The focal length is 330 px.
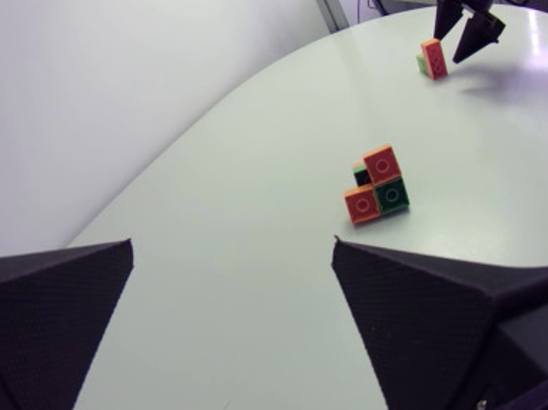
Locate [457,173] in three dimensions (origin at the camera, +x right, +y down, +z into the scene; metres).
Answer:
(0.205, -0.028, 0.320)

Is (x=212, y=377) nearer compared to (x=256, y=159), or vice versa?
(x=212, y=377)

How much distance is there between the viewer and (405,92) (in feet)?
1.59

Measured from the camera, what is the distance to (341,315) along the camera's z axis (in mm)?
268

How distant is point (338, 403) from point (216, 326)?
15.0cm

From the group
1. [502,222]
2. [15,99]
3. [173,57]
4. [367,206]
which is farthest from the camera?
[173,57]

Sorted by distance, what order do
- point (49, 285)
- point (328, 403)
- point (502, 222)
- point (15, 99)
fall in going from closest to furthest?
1. point (49, 285)
2. point (328, 403)
3. point (502, 222)
4. point (15, 99)

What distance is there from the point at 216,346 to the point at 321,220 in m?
0.18

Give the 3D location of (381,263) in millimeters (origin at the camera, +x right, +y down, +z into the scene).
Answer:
(29, 16, 84)

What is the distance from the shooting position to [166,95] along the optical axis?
764 mm

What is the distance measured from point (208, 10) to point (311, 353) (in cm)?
91.4

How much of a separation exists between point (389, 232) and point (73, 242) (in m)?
0.61

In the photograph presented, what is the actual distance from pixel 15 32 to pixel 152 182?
1.512 ft

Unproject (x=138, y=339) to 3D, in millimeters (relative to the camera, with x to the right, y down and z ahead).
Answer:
(-151, 161, 333)

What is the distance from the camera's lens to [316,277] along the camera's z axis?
1.017 feet

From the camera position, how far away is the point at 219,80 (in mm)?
887

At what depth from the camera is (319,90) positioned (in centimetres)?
63.3

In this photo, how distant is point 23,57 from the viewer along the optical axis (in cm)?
47.3

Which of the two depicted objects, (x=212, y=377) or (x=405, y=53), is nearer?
(x=212, y=377)

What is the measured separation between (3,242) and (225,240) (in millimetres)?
503

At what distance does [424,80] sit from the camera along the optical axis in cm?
48.6

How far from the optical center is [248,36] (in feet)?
3.11

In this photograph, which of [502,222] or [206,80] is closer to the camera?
[502,222]
